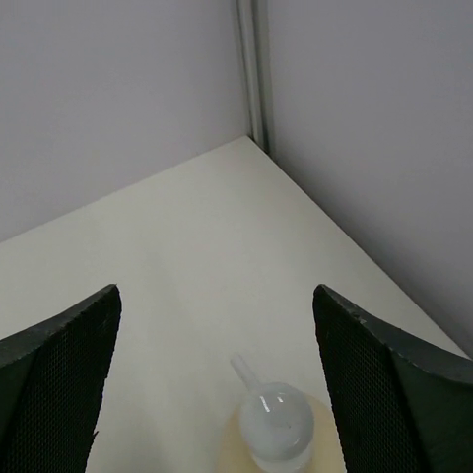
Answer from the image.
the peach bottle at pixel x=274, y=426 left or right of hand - Right.
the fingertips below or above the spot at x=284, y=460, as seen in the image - Above.
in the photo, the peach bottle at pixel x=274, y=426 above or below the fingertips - Below.
